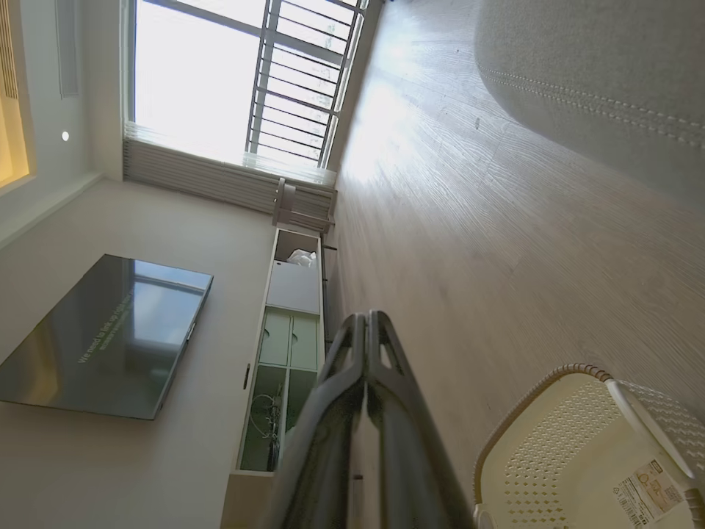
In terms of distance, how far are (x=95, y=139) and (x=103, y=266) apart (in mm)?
1595

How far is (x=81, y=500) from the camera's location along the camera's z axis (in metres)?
1.390

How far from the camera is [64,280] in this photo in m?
2.296

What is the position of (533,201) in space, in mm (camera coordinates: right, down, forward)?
(381, -132, 755)

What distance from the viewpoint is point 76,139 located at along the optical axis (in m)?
3.177

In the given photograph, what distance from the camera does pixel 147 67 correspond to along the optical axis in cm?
322.6

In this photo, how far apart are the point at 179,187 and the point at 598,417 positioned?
3.746m

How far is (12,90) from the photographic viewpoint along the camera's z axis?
2397mm

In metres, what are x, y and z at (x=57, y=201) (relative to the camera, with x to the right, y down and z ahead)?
(-2.345, -0.500, 2.924)

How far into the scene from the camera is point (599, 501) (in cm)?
47.4

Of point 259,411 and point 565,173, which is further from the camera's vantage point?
point 259,411

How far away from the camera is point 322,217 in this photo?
349.5 centimetres

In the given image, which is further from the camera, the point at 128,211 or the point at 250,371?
the point at 128,211

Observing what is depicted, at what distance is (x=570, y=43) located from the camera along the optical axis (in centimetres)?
22.2

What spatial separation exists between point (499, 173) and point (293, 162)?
10.334 ft

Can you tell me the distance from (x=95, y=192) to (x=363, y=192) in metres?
2.485

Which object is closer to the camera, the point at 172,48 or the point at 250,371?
the point at 250,371

